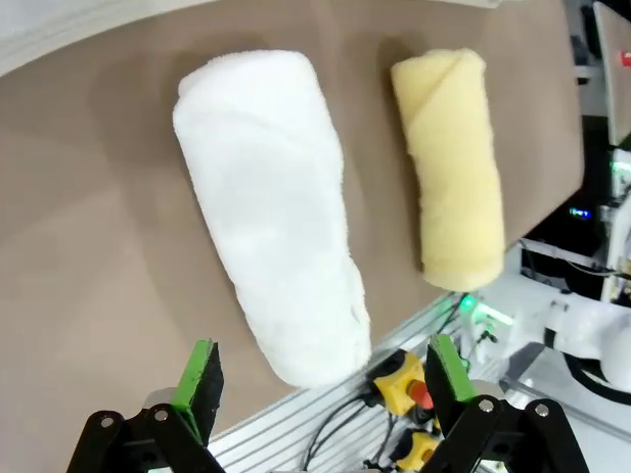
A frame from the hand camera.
the surface at column 288, row 326 to the surface at column 210, row 327 dist (centimetres) ... 7
front-most of the surface at column 210, row 327, the surface at column 288, row 326 ... surface at column 288, row 326
farther from camera (the surface at column 18, row 390 vs the surface at column 286, row 444) ... surface at column 286, row 444
